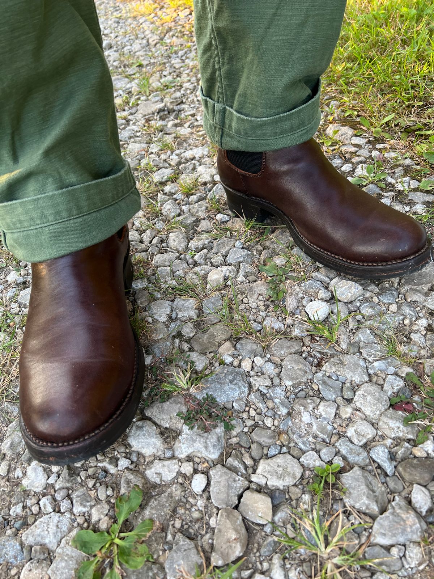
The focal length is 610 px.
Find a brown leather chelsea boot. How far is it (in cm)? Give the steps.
Position in the image: (79, 355)
Edges: (66, 463), (92, 245)
Apparent span = sqrt((92 - 66)^2 + (463 - 245)^2) = 220 px
Real span: about 21.2 cm
Depth = focal length * real span / apparent span = 610 * 21.2 / 220 = 58.8 cm
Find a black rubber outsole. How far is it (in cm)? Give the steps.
Position in the image: (103, 431)
Edges: (61, 464), (131, 261)
Apparent span = sqrt((131 - 61)^2 + (464 - 261)^2) = 215 px
Real span: about 19.8 cm
Depth = focal length * real span / apparent span = 610 * 19.8 / 215 = 56.2 cm
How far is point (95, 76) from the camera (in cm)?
56.2
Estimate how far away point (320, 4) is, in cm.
58.7
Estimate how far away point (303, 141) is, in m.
0.68
